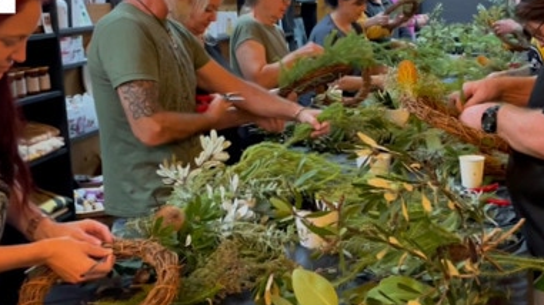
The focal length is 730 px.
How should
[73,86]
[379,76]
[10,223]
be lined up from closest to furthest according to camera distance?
[10,223]
[379,76]
[73,86]

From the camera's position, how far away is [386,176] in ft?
5.89

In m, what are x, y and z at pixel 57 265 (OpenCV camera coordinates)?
(-0.43, 0.23, 1.50)

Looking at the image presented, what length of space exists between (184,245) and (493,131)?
887mm

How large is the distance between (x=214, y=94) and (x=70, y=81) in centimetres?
255

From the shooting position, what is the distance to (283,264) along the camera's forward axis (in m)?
1.69

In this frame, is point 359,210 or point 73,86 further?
point 73,86

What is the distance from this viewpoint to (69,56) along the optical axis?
16.1ft

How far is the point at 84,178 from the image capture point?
504 cm

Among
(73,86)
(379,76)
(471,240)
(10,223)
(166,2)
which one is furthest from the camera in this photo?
(73,86)

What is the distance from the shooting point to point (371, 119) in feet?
9.54

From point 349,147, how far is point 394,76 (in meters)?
0.36

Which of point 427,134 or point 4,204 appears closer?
point 4,204

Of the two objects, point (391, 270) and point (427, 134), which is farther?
point (427, 134)

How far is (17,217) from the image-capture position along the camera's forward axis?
6.04 feet

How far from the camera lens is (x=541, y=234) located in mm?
1791

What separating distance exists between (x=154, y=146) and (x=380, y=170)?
829 millimetres

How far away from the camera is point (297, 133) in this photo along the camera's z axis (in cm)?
289

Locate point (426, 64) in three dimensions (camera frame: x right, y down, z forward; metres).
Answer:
(0.78, -0.44, 3.65)

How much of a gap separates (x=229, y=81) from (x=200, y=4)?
718 millimetres

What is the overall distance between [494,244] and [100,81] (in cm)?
149

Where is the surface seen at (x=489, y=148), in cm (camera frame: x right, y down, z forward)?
(75, -1, 250)

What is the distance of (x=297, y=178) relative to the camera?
2204 mm
